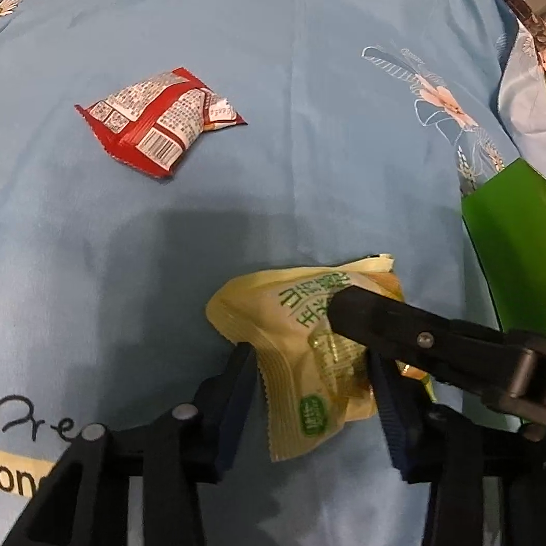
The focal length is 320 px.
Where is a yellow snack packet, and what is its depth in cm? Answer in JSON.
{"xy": [311, 348], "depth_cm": 11.0}
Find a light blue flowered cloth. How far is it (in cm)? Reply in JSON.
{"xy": [264, 88], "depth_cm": 18.5}
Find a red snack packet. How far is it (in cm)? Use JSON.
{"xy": [160, 127], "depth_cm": 12.2}
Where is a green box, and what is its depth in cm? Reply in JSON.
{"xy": [524, 265], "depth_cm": 19.6}
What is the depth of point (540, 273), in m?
0.184
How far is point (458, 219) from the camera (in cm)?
23.7
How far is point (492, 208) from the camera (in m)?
0.219
